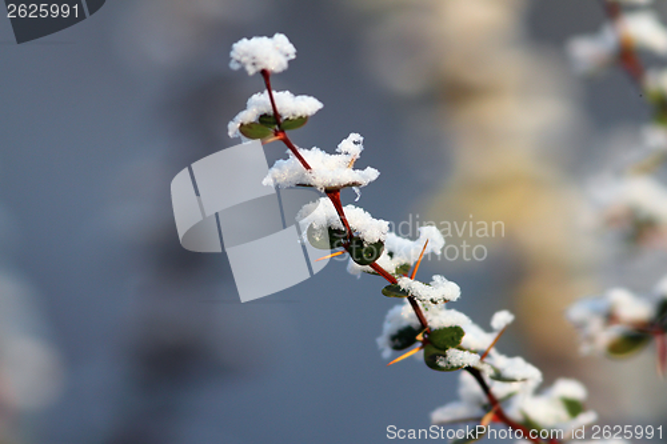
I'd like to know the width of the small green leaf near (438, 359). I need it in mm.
6 mm
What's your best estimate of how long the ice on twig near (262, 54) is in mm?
15 mm
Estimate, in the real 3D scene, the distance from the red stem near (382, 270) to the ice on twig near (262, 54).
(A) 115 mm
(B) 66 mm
(B) 66 mm
